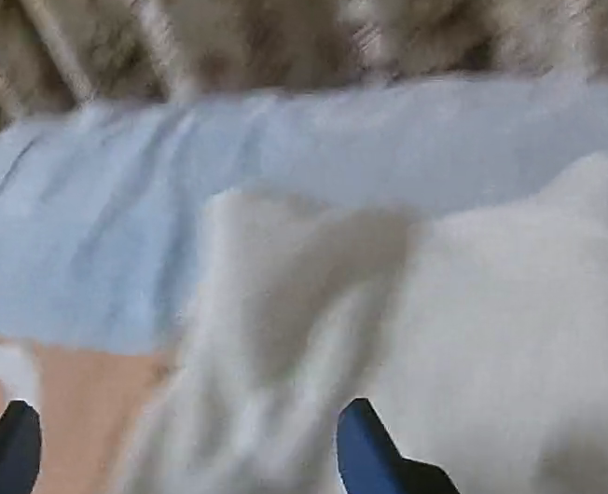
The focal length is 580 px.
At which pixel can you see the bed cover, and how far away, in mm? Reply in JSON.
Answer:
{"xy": [69, 249], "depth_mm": 360}

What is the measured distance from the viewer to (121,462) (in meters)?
0.246

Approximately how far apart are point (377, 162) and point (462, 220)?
9.9 centimetres

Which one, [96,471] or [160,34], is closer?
[96,471]

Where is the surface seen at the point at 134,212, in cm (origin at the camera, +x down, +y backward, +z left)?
(-2.4, -36.9, 11.1)

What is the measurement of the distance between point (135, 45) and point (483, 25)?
1.397 feet

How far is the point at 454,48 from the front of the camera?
61.5 cm

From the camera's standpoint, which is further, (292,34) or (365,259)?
(292,34)

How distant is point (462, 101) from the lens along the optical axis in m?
0.378

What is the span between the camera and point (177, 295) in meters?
0.313

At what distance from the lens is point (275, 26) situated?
2.092 feet

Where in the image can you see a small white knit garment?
[470, 370]

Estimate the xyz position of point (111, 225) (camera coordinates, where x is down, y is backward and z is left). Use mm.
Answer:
(-15, -365, 126)

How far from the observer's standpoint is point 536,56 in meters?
0.558

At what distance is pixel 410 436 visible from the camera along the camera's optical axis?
0.213m

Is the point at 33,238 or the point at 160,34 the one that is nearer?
the point at 33,238

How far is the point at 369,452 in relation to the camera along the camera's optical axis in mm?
102

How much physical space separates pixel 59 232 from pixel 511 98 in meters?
0.327
